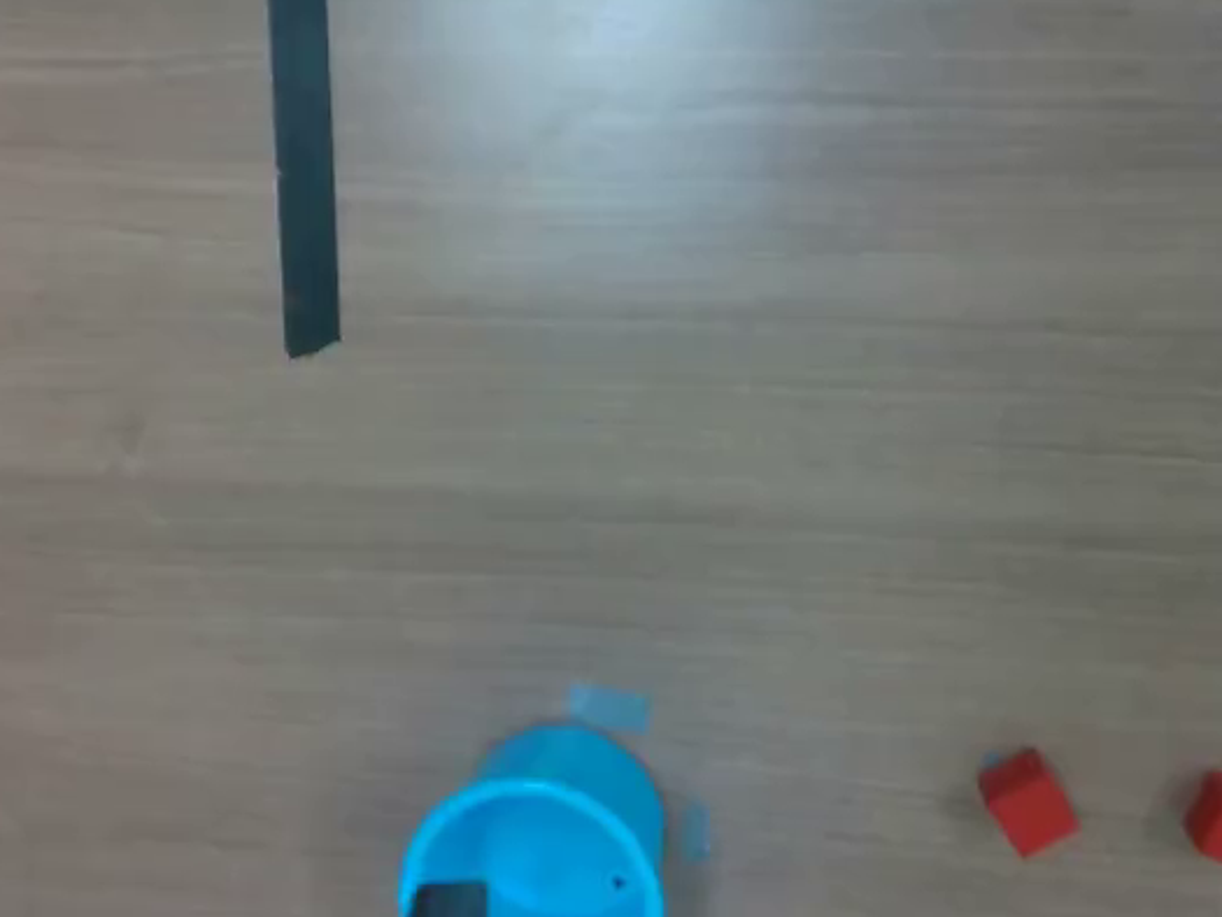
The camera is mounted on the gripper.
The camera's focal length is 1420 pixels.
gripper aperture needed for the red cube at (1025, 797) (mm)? 27 mm
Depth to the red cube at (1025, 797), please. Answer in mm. 536 mm
